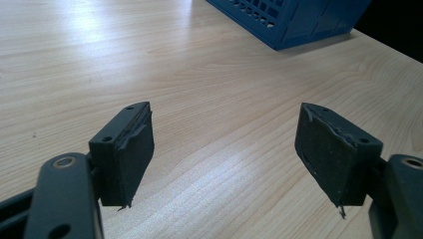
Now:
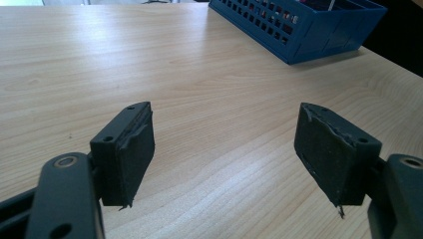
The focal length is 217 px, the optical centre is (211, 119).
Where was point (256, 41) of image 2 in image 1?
[242, 27]
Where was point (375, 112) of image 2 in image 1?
[365, 97]
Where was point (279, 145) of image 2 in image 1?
[262, 136]
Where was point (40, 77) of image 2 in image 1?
[3, 72]
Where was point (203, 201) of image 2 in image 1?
[176, 199]
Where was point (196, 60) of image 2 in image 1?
[176, 48]
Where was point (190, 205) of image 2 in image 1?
[162, 203]
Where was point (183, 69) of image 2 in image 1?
[162, 58]
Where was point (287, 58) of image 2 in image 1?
[274, 43]
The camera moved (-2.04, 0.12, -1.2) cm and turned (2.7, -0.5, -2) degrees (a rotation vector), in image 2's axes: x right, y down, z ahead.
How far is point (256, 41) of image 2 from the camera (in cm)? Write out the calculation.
In image 1: (242, 27)
Lens distortion: small
Corrected for the turn = (242, 27) rotated by (-2.7, 0.5, 2) degrees = (246, 40)
Parallax in x = 246 - 256 = -10 px
Pixels from centre = 246 - 211 = 35 px
Depth = (focal length · move right - pixels from centre · move ahead) / parallax = (217 · (-2.04) - 35 · (-1.2)) / (-10) = (-442.68 - (-42)) / (-10) = -400.68 / (-10) = 40.1 cm
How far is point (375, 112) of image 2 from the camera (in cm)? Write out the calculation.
In image 1: (365, 97)
Lens distortion: small
Corrected for the turn = (365, 97) rotated by (-2.7, 0.5, 2) degrees = (368, 113)
Parallax in x = 368 - 375 = -7 px, too small to triangulate
Depth by eye ≈ 31.7 cm
